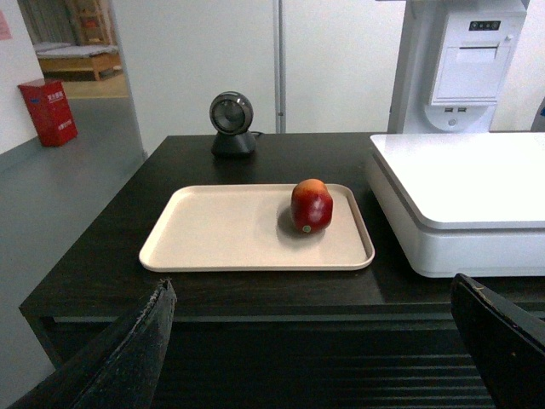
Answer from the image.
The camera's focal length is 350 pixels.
nearer the camera? the beige tray at (222, 234) or the round black barcode scanner at (232, 122)
Answer in JSON.
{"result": "beige tray"}

Could you estimate how far point (177, 204) is from the camera in cm? Answer in JSON.
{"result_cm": 57.5}

which is deeper the dark red mango at (312, 205) or point (133, 383)
Answer in JSON.
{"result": "dark red mango at (312, 205)"}

ok so point (78, 324) and point (460, 304), which one is further away from the camera in this shot
Answer in JSON.
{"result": "point (78, 324)"}

Report the point-to-point distance between the beige tray at (222, 234) and the dark red mango at (312, 205). In cm, please. Answer in JSON.
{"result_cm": 13.9}

